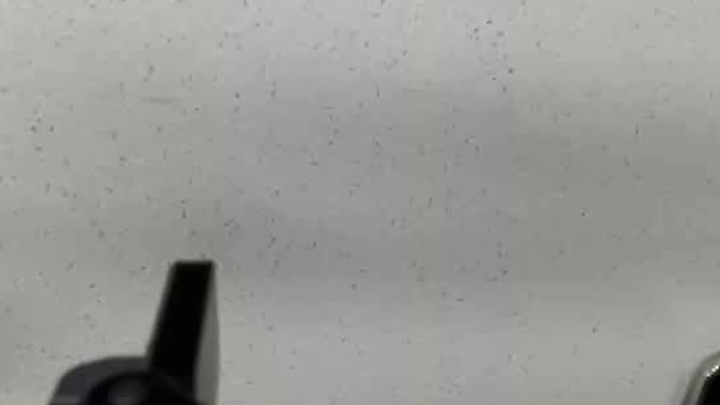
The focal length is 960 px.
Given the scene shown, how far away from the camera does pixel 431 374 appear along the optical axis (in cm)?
58.4

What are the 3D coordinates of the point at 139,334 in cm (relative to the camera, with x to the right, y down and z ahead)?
(-12.0, 7.2, 51.5)

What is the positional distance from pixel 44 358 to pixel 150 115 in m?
0.145

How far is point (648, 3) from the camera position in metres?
0.538

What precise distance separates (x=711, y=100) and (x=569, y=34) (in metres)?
0.106

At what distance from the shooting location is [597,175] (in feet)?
1.866

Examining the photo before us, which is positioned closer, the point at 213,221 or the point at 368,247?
the point at 213,221

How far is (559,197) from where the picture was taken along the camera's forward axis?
56.6cm

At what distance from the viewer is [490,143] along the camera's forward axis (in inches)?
21.24

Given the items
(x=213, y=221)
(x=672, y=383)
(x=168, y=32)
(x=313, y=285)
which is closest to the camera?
(x=168, y=32)

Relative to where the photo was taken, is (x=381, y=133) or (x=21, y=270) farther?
(x=381, y=133)

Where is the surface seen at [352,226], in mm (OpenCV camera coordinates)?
(-5, 13, 531)

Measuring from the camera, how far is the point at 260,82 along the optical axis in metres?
0.484

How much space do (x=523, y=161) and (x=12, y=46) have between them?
0.282m

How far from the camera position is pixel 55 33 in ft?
1.456

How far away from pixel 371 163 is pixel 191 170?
98 mm

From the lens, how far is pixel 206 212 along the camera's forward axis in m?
0.501

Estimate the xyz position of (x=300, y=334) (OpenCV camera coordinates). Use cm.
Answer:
(-3.5, 7.5, 54.6)

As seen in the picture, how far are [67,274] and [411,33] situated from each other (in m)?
0.218

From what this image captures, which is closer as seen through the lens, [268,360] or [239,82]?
[239,82]

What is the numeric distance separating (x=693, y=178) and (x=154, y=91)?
1.074 feet

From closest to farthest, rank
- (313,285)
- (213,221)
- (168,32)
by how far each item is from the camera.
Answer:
(168,32)
(213,221)
(313,285)

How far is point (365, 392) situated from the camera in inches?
22.65
